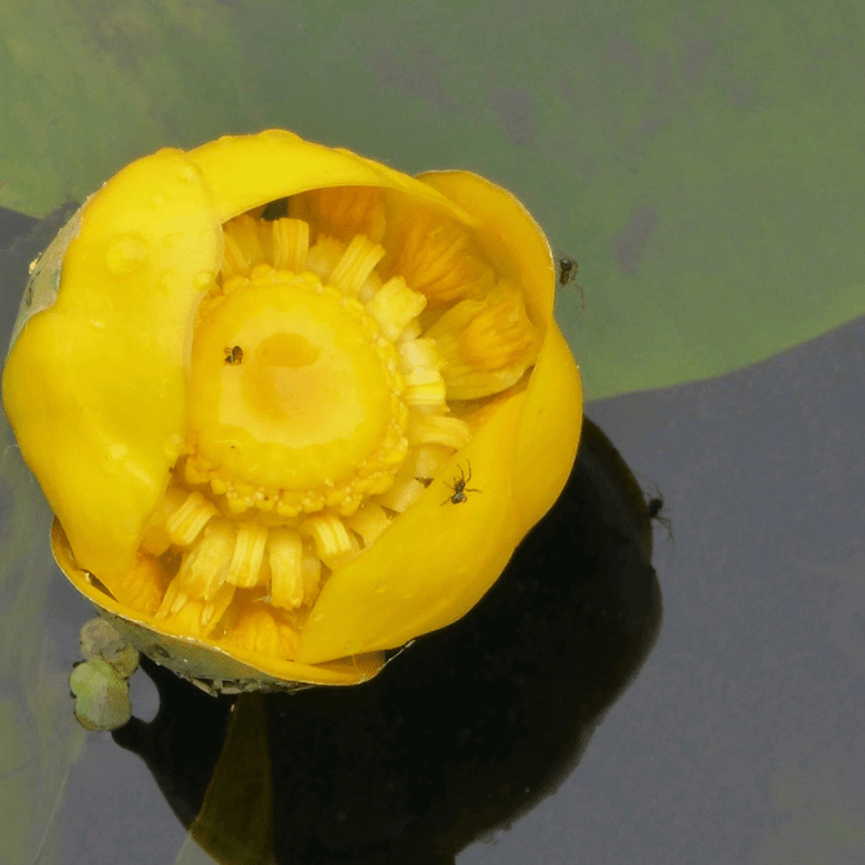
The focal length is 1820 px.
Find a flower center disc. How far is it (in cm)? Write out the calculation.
Position in the image: (288, 382)
Endpoints: (270, 272), (306, 488)
Apparent span = √((306 − 270)² + (488 − 272)²) = 219 px
Real span ≈ 1.8 cm
Distance from the camera = focal length × real span ÷ apparent span = 1820 × 1.8 ÷ 219 = 15.0 cm
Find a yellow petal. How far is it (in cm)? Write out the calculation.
Position in the image: (115, 354)
Endpoints: (80, 563), (157, 153)
Apparent span = √((157 − 80)² + (563 − 153)²) = 417 px
Real span ≈ 3.0 cm
Distance from the camera = focal length × real span ÷ apparent span = 1820 × 3.0 ÷ 417 = 13.1 cm
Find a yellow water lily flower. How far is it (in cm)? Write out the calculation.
Position in the image: (290, 404)
Endpoints: (27, 462), (564, 343)
Apparent span = √((564 − 27)² + (462 − 343)²) = 550 px
Real span ≈ 4.4 cm
Distance from the camera = focal length × real span ÷ apparent span = 1820 × 4.4 ÷ 550 = 14.6 cm
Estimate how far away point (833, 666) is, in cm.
16.6
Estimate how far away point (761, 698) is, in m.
0.17
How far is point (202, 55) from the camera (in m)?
0.16
